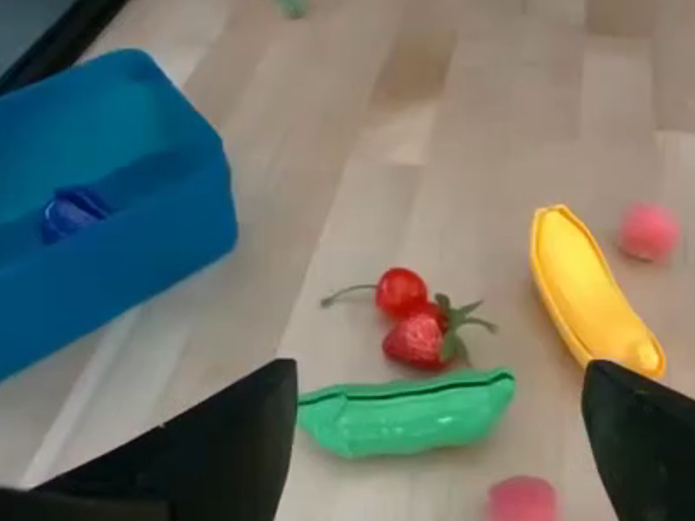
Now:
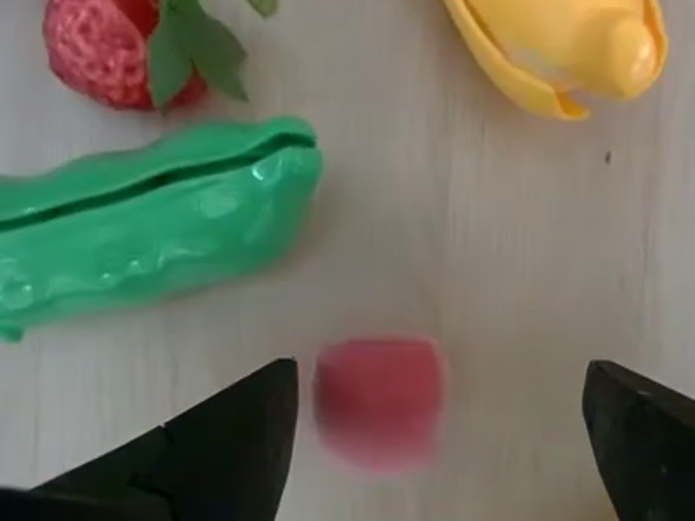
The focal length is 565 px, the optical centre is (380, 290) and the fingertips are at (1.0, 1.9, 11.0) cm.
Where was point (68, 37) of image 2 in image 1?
[413, 330]
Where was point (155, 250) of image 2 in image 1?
[435, 419]
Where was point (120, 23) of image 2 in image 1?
[435, 328]
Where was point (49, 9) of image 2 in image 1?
[404, 321]
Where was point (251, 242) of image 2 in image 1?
[475, 423]
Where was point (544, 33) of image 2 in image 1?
[611, 349]
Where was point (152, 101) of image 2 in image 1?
[438, 360]
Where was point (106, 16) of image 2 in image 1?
[432, 325]
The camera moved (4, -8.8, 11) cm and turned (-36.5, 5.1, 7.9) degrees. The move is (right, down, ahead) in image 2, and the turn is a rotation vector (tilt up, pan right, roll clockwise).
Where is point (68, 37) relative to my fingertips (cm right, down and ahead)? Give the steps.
Match in image 1: (413, 330)
Lens distortion: small
Corrected for the turn = (413, 330) rotated by (36.5, -5.1, -7.9) degrees = (340, -70)
Disparity in x = 340 - 68 = 272 px
Pixels from centre = 340 - 380 = -40 px
Depth = (focal length * move right - pixels from centre * move ahead) / disparity = (565 * 4 - (-40) * 11) / 272 = (2260 - (-440)) / 272 = 2700 / 272 = 9.9 cm
Right of the camera = (x - centre x) * depth / focal length = (68 - 380) * 9.9 / 565 = -5.5 cm
Down from the camera = (y - centre y) * depth / focal length = (37 - 290) * 9.9 / 565 = -4.4 cm
Offset = (right, down, depth) - fingertips = (-5.5, -4.4, 9.9) - (1.0, 1.9, 11.0) = (-6.5, -6.3, -1.1) cm
Is that point where the fingertips would close? no
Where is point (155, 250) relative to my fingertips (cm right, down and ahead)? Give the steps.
Match in image 1: (435, 419)
Lens distortion: small
Corrected for the turn = (435, 419) rotated by (36.5, -5.1, -7.9) degrees = (376, 38)
Disparity in x = 376 - 155 = 221 px
Pixels from centre = 376 - 380 = -4 px
Depth = (focal length * move right - pixels from centre * move ahead) / disparity = (565 * 4 - (-4) * 11) / 221 = (2260 - (-44)) / 221 = 2304 / 221 = 10.4 cm
Right of the camera = (x - centre x) * depth / focal length = (155 - 380) * 10.4 / 565 = -4.1 cm
Down from the camera = (y - centre y) * depth / focal length = (250 - 290) * 10.4 / 565 = -0.7 cm
Offset = (right, down, depth) - fingertips = (-4.1, -0.7, 10.4) - (1.0, 1.9, 11.0) = (-5.1, -2.6, -0.6) cm
Is that point where the fingertips would close? no
